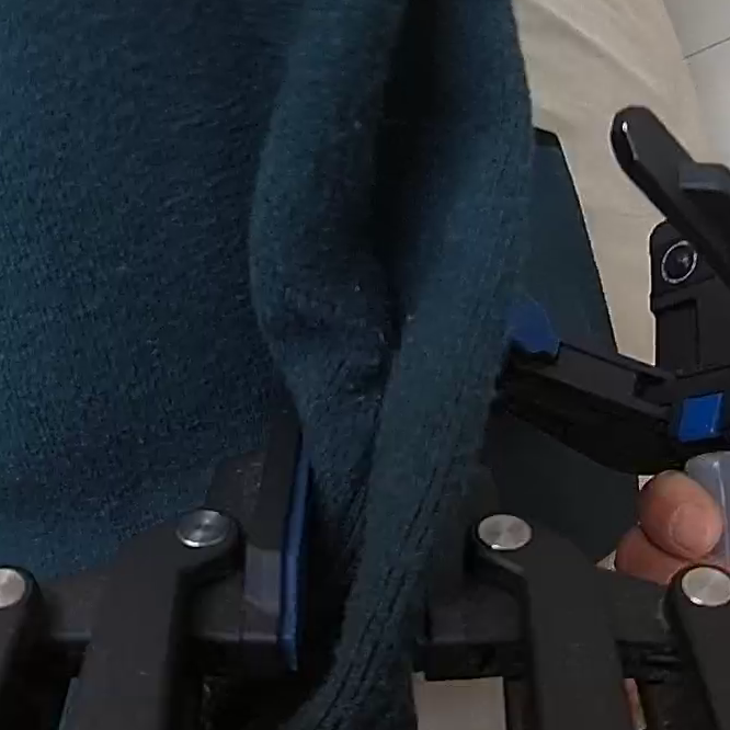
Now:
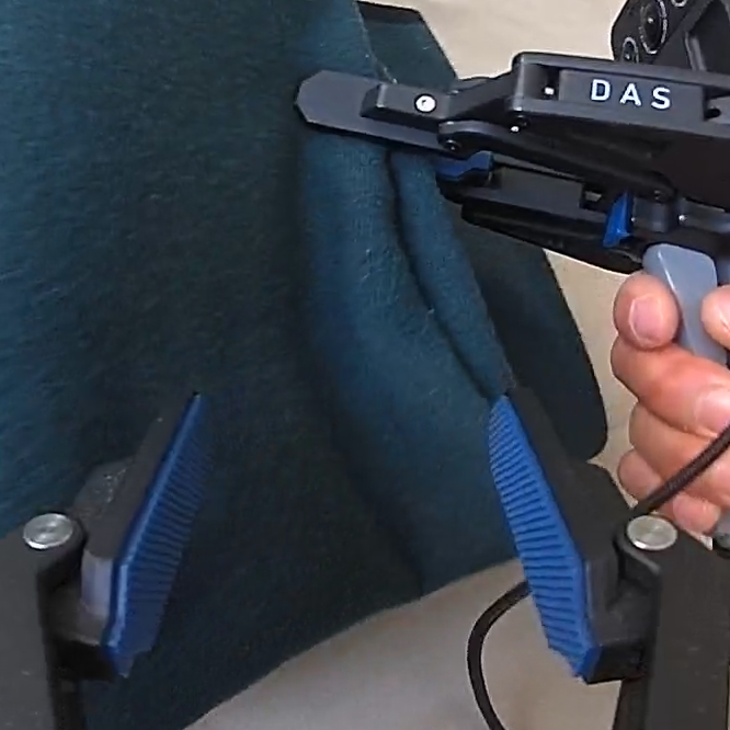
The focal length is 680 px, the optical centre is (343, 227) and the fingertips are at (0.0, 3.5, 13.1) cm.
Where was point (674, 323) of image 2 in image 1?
[717, 537]
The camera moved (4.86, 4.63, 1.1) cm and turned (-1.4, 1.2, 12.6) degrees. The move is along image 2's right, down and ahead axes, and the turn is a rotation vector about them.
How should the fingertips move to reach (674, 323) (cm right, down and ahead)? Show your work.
In image 1: (717, 537)
Lens distortion: too large to triangulate
Depth ≈ 15.1 cm
Right of the camera ≈ 8.1 cm
Down from the camera ≈ 2.4 cm
From the fingertips = (right, down, depth) - fingertips = (8.1, 2.4, 15.1) - (0.0, 3.5, 13.1) = (8.1, -1.1, 2.0) cm
Between the fingers? no
